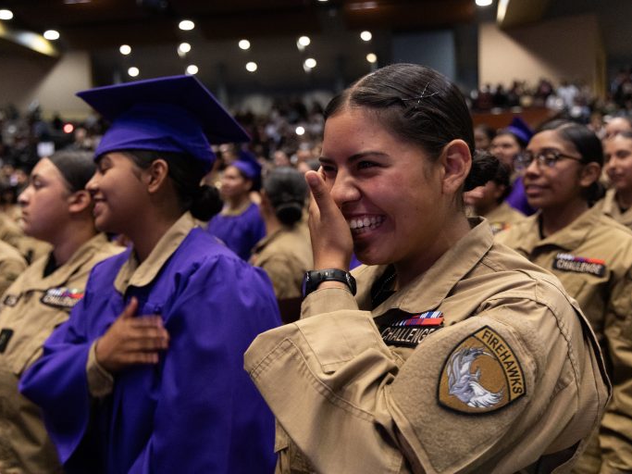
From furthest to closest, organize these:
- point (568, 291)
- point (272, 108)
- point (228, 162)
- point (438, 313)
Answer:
point (272, 108) → point (228, 162) → point (568, 291) → point (438, 313)

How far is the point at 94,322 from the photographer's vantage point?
229 centimetres

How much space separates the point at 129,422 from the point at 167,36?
18705 mm

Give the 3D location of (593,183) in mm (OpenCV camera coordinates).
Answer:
(1258, -241, 3205)

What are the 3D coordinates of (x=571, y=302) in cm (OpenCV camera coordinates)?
(49, 12, 135)

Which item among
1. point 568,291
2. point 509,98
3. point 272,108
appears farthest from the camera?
point 272,108

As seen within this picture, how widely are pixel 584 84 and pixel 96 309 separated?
736 inches

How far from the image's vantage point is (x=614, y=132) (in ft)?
18.4

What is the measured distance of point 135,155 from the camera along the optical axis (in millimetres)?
2232

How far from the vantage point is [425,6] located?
17.6m

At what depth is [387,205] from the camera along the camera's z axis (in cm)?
137

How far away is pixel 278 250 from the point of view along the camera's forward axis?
4.54m

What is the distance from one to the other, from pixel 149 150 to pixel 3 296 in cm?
135

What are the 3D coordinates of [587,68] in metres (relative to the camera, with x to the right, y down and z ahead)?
(7.64, -4.76, 19.92)

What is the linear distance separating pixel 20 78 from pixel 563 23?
16.7 metres

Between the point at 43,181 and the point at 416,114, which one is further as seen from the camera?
the point at 43,181

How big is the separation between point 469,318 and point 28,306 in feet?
7.11

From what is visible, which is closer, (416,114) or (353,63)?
(416,114)

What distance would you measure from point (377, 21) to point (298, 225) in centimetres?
1460

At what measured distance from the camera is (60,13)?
1775 centimetres

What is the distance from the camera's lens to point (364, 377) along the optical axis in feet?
3.96

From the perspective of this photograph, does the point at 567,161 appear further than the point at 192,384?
Yes

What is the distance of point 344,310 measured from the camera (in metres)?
1.29
